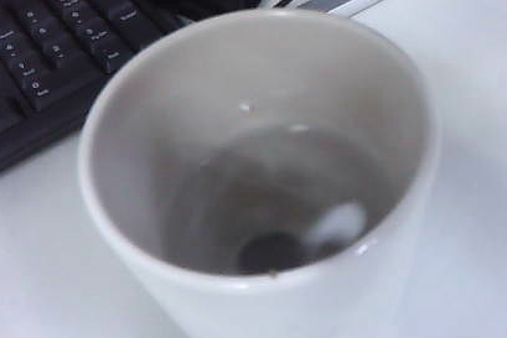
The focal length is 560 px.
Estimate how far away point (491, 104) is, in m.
0.292
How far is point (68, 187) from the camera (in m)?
0.278
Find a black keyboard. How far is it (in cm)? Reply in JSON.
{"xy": [8, 65], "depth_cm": 29.6}
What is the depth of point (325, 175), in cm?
18.8
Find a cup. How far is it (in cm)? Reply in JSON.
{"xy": [258, 151], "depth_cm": 18.4}
